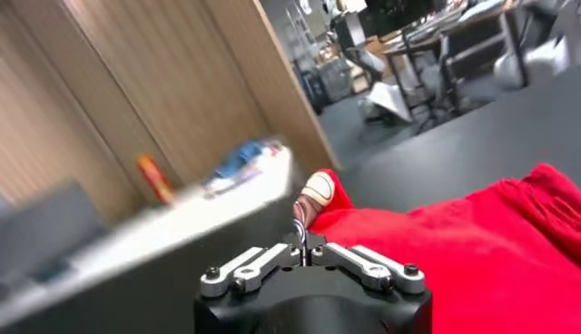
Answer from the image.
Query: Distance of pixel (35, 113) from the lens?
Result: ~139.1 cm
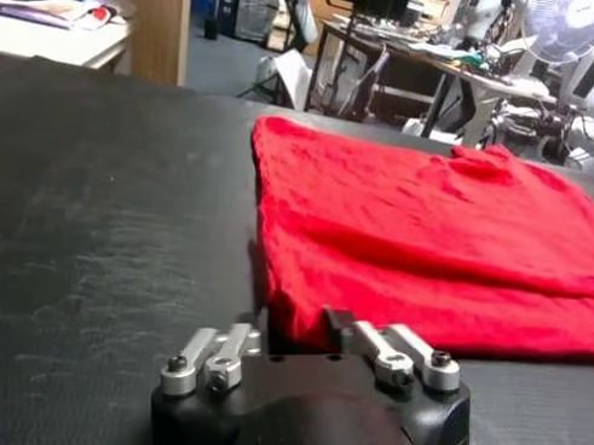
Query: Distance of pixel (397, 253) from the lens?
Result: ~30.1 cm
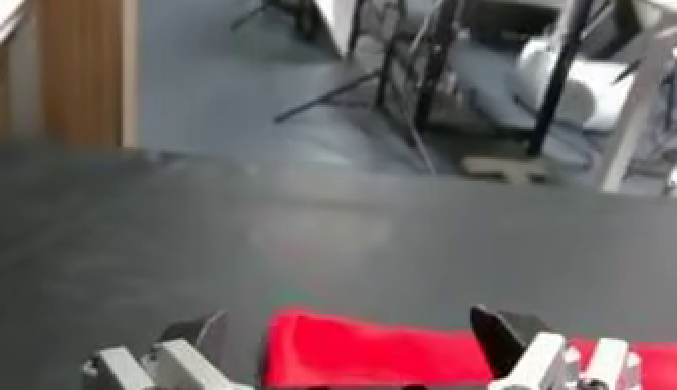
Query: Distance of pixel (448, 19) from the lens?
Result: ~210.7 cm
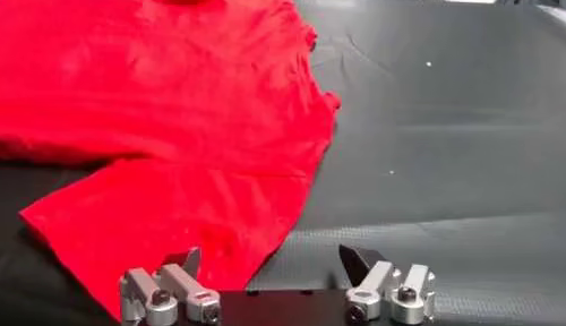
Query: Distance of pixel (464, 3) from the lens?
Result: ~63.9 cm
